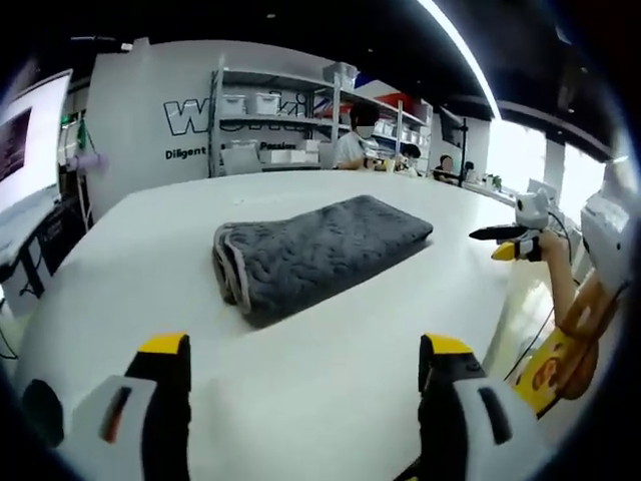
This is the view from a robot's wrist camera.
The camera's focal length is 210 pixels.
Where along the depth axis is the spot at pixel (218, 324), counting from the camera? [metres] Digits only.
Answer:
0.173
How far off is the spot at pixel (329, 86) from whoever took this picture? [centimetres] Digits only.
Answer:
223.5
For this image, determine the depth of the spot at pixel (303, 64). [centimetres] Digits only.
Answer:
240.9
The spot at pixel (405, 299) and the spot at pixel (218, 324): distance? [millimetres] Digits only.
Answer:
199
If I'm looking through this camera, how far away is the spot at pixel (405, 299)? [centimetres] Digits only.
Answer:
21.8
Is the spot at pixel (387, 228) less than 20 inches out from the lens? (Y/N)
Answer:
Y
